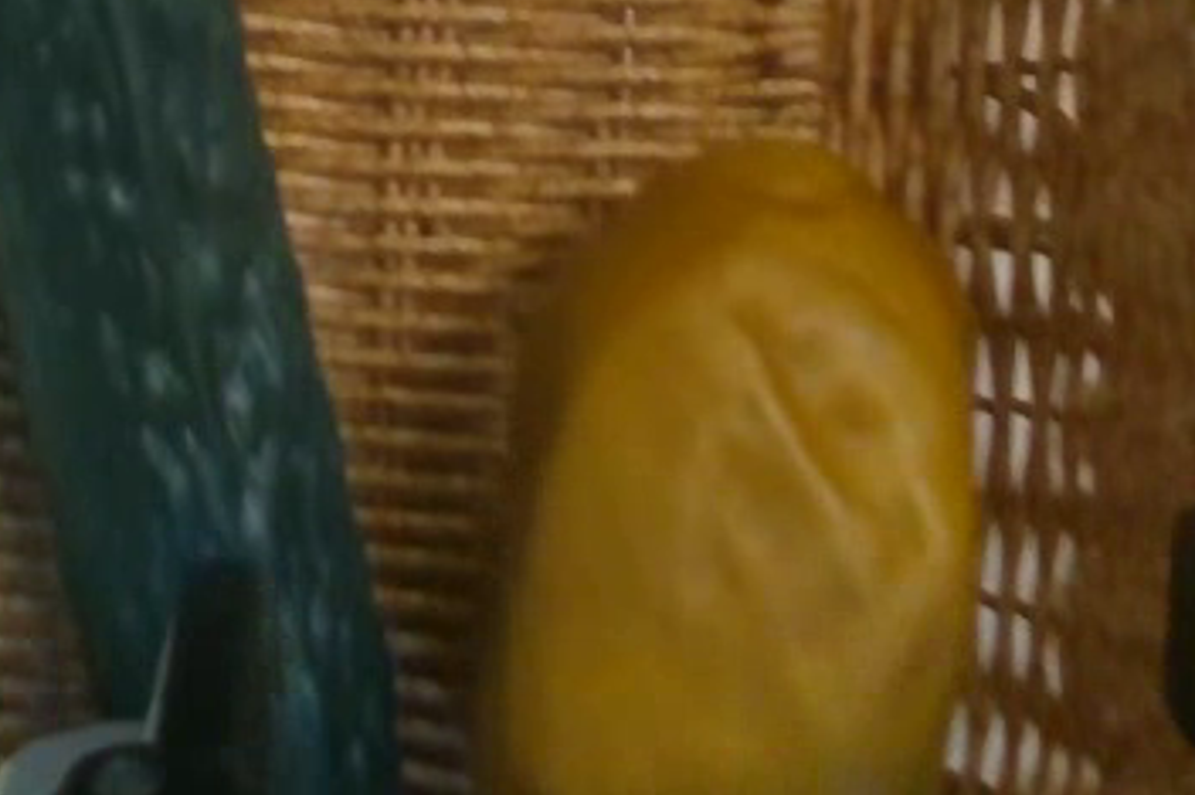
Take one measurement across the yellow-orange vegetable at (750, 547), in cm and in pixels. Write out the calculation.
Physical size ≈ 5.1 cm
Endpoints: (515, 518), (980, 576)
Apparent size = √((980 − 515)² + (576 − 518)²) = 469 px
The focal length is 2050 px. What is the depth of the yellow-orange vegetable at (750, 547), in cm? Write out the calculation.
Depth = focal length × physical size ÷ apparent size = 2050 × 5.1 ÷ 469 = 22.3 cm
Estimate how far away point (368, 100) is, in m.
0.273
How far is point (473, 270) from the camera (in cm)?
27.1
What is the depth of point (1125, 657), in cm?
23.2
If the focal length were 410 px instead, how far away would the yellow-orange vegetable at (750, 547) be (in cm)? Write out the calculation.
Depth = focal length × physical size ÷ apparent size = 410 × 5.1 ÷ 469 = 4.5 cm
